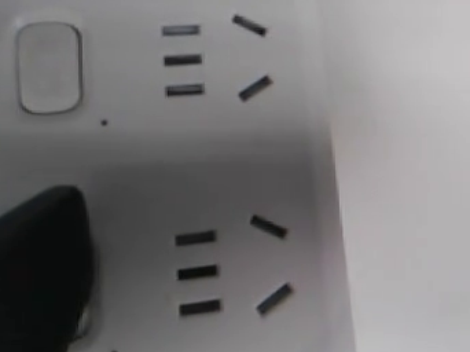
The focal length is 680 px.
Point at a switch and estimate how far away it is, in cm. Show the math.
Location: (50, 46)
Endpoints: (47, 22), (51, 113)
Size in the image = √((51 − 47)² + (113 − 22)²) = 91 px
Real size ≈ 1.6 cm
Distance from the camera = focal length × real size / size in the image = 680 × 1.6 / 91 = 12.0 cm
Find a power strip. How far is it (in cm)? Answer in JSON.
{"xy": [142, 46], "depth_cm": 12.4}
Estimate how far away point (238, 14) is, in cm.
12.9
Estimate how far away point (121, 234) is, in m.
0.12
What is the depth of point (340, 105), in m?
0.16
